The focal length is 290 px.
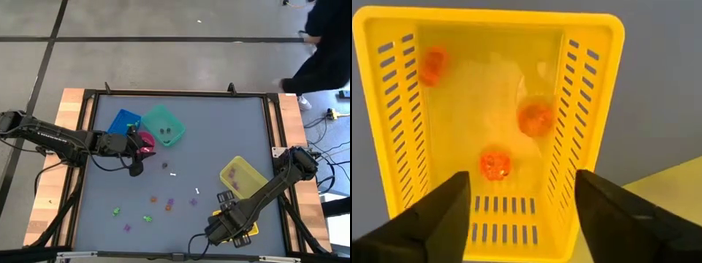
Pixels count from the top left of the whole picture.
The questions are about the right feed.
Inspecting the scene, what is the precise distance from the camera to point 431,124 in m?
0.196

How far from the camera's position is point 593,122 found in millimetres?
144

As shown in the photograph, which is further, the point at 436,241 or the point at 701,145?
the point at 701,145

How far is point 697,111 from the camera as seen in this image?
0.681 ft

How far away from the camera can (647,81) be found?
0.195 meters

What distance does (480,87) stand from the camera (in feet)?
0.612

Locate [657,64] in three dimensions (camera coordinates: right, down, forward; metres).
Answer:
(0.081, -0.042, 0.191)

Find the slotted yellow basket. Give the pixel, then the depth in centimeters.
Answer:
(488, 122), 19.8 centimeters

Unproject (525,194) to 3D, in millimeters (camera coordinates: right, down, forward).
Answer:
(-2, 49, 226)

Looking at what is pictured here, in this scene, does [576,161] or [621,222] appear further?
[576,161]

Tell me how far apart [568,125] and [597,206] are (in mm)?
88

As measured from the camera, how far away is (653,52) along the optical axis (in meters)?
0.187

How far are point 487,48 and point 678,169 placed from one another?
164 mm

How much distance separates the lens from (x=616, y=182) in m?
0.232

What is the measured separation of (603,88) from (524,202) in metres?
0.119

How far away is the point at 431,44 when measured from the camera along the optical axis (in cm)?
17.1

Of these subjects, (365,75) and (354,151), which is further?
(354,151)

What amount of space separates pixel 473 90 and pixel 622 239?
138 mm
